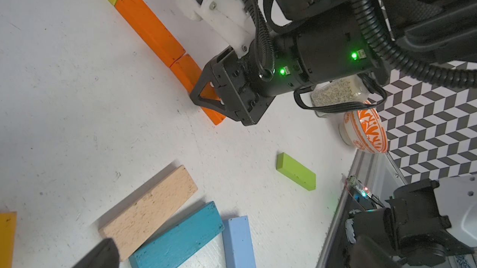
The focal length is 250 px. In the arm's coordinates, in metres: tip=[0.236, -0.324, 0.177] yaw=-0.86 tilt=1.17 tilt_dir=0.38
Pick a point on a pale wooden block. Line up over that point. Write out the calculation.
Pale wooden block: at (148, 213)
Where the gripper would land: (101, 261)
Offset right in the image ≈ 0.028 m
Offset up in the image ≈ 0.034 m
Image right, in the arm's axes = (cos(yaw), sin(yaw)) = (cos(-0.86), sin(-0.86)) = (0.652, -0.758)
Image up, in the arm's axes = (-sin(yaw), cos(yaw)) = (0.758, 0.652)
Move = offset right × image right + offset up × image up = 0.028 × (0.652, -0.758) + 0.034 × (0.758, 0.652) = (0.044, 0.001) m
Target = tip + move = (0.236, -0.324) + (0.044, 0.001) = (0.280, -0.323) m
Distance to move = √(0.044² + 0.001²) = 0.044 m
Lined up before the move (within 0.02 m)? 0.044 ≥ 0.02, so no
